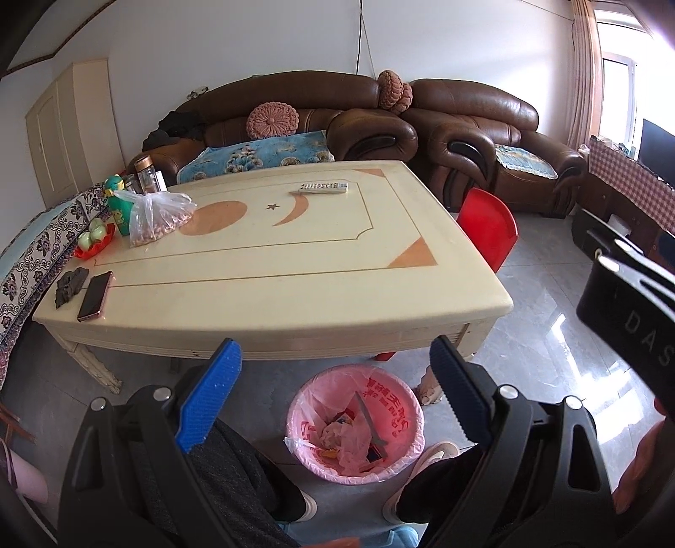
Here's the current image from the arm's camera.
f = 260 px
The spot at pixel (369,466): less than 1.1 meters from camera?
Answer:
yes
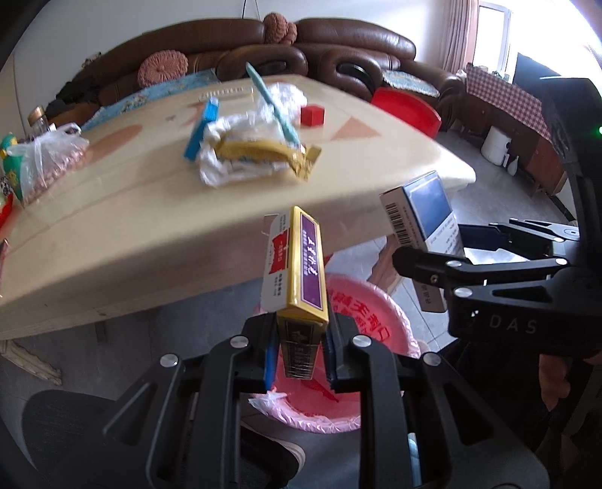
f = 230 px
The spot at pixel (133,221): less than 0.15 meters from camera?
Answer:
no
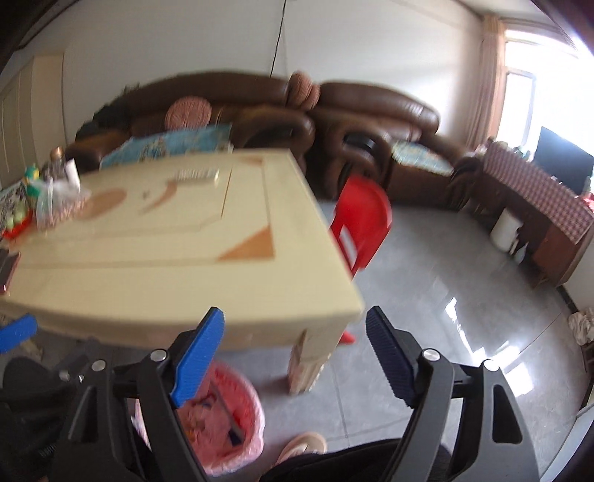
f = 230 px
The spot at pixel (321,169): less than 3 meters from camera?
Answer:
yes
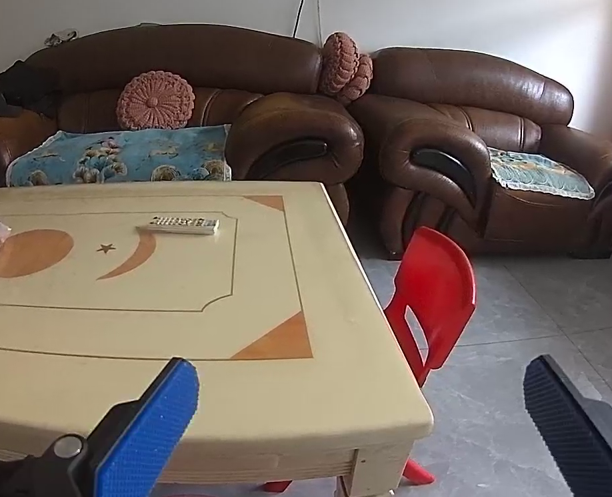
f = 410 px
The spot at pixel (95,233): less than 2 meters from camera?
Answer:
yes
